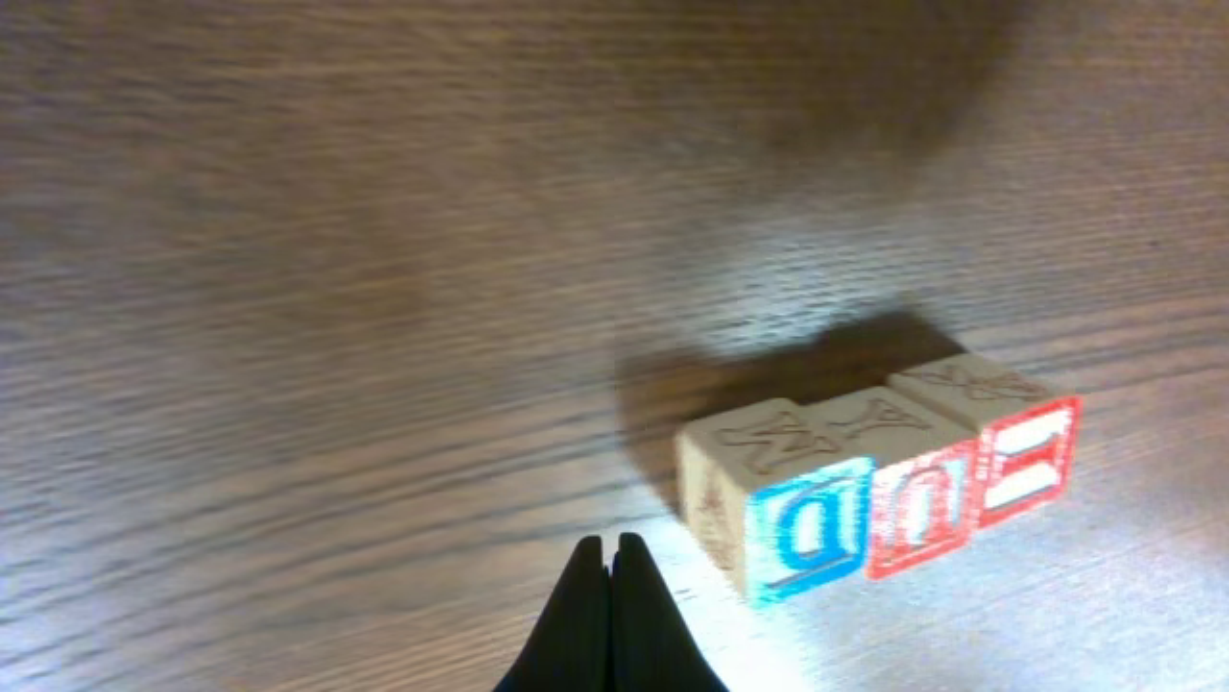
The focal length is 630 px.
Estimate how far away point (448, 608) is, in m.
0.139
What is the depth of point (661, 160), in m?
0.124
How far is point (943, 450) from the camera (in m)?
0.134
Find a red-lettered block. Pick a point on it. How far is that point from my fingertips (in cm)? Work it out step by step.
Where the fingertips would meet: pixel (610, 568), depth ~ 9.5 cm
Red-lettered block: pixel (1022, 414), depth ~ 14.2 cm
Forward = object depth - fingertip depth = 14.2 - 9.5 = 4.7 cm
Right of the fingertips ~ 9.4 cm
Down from the fingertips ~ -1.8 cm
Straight-line distance = sqrt(forward**2 + right**2 + down**2) = sqrt(4.7**2 + 9.4**2 + (-1.8)**2) = 10.7 cm
